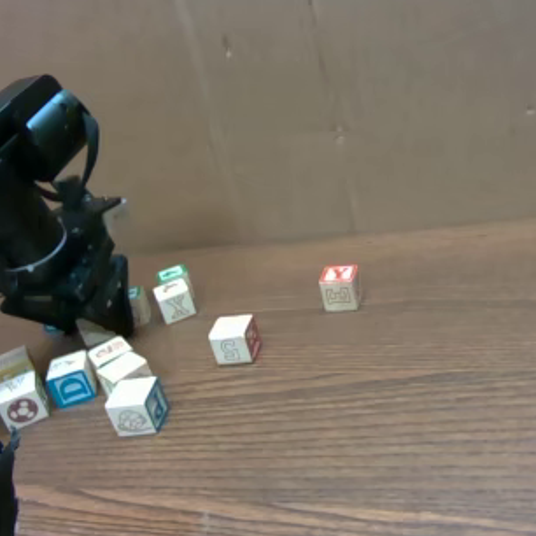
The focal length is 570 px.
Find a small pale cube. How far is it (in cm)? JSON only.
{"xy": [137, 407], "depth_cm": 39.4}
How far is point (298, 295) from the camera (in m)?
0.548
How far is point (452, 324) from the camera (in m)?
0.451
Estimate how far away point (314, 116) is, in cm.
60.6
